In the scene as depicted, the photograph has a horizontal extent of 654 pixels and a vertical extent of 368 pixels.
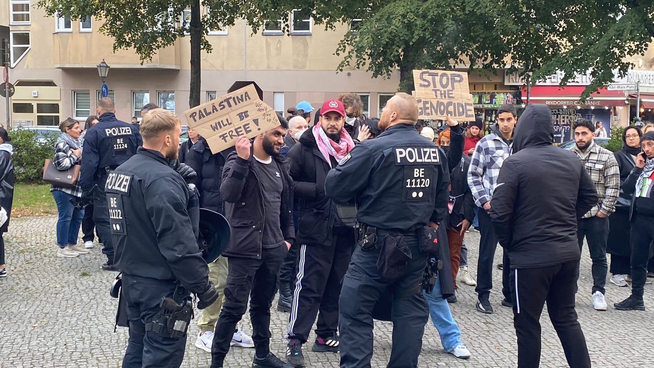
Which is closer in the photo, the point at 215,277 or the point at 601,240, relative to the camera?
the point at 215,277

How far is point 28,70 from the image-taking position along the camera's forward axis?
30.6m

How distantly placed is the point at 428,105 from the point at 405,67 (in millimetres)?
14436

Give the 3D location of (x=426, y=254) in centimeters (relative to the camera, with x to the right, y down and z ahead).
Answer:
(66, 47, 436)

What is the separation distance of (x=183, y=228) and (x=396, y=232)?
1.39 metres

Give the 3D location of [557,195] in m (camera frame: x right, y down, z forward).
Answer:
(1.56, 0.07, 4.47)

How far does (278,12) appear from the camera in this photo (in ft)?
67.0

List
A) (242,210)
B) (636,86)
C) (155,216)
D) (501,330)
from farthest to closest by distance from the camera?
(636,86) → (501,330) → (242,210) → (155,216)

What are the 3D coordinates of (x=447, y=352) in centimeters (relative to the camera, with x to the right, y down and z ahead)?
(101, 142, 557)

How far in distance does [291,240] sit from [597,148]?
12.7 feet

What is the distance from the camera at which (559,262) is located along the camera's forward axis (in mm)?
4418

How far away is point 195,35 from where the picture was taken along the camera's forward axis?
21672 millimetres

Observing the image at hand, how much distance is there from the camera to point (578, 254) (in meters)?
4.53

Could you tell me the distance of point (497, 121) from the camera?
6.96m

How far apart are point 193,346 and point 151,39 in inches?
723

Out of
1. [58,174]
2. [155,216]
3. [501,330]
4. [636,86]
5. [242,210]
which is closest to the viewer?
[155,216]

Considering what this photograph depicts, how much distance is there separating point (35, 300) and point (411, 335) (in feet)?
15.2

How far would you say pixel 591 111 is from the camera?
3012 cm

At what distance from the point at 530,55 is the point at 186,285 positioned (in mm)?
19481

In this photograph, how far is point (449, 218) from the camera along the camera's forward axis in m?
7.21

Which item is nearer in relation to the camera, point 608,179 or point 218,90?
point 608,179

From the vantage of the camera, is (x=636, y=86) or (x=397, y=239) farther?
(x=636, y=86)

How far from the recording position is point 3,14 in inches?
1246
